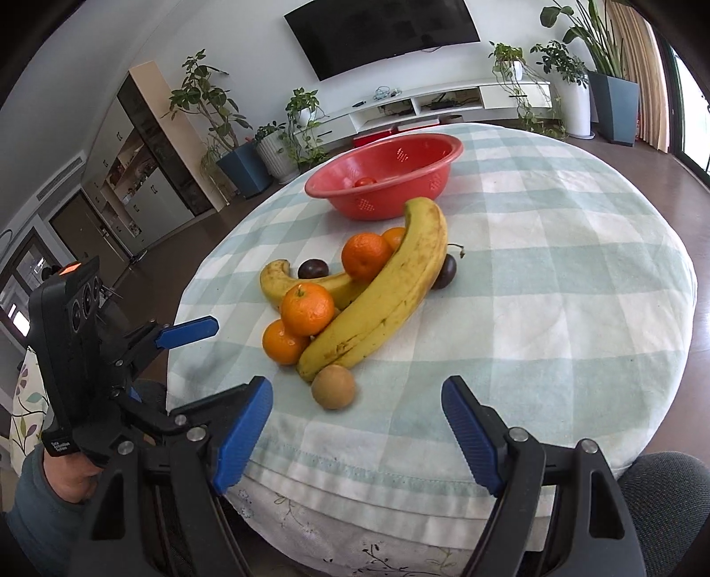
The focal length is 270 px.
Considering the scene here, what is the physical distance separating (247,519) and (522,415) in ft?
0.594

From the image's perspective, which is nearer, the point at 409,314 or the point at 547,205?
the point at 409,314

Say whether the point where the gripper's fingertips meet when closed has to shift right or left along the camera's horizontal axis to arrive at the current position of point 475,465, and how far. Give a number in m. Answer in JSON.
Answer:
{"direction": "right", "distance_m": 0.039}

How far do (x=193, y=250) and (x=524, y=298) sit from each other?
2.763 meters

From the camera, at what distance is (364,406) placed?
16.1cm

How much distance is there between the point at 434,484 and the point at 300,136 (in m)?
2.385

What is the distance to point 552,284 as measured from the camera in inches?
6.38

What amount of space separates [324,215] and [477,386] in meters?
0.307

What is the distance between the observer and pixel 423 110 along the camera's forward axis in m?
1.599

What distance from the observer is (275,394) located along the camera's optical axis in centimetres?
19.2

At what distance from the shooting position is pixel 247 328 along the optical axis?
261 millimetres

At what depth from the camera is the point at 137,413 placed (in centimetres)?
11.0

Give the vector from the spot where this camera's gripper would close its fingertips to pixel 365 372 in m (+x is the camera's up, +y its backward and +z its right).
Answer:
(-0.007, -0.051, 0.005)

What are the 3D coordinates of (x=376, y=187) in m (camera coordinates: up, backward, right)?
(0.109, -0.226, 0.019)

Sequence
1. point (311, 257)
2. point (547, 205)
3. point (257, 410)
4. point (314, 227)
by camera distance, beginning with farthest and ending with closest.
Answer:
point (314, 227), point (311, 257), point (547, 205), point (257, 410)

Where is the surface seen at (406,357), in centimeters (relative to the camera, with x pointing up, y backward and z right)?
(-3.2, -17.7, 3.4)

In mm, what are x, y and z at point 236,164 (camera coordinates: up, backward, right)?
(1370, -2139, -1131)

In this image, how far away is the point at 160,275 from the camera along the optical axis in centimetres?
236.8

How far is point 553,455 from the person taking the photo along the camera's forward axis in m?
0.061

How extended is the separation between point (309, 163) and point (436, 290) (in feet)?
7.456

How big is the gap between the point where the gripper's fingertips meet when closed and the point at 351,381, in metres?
0.033

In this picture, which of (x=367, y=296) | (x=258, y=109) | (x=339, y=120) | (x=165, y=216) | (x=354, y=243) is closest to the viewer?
(x=367, y=296)

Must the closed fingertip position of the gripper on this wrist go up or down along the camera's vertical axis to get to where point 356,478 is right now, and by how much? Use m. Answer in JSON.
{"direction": "down", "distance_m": 0.057}

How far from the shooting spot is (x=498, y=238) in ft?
0.697

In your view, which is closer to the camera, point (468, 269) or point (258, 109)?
point (468, 269)

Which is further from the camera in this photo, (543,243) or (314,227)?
(314,227)

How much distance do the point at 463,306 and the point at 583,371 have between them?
9.8cm
